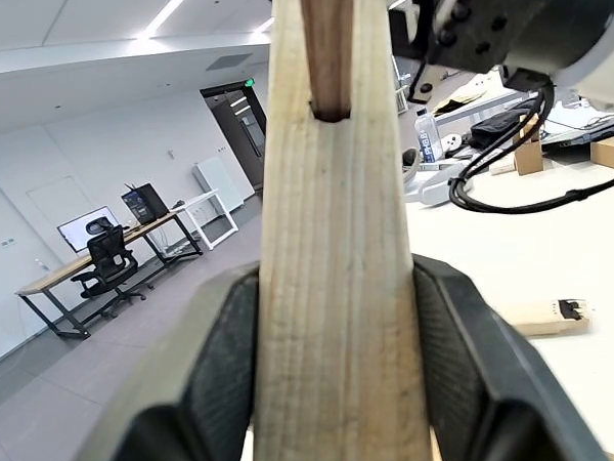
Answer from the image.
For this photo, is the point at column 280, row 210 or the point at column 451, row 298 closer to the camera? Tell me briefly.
Closer: the point at column 451, row 298
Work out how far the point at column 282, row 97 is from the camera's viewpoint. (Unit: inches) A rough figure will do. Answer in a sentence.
It's 4 inches away.
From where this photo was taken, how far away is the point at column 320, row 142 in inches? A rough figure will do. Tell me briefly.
About 4 inches from the camera.
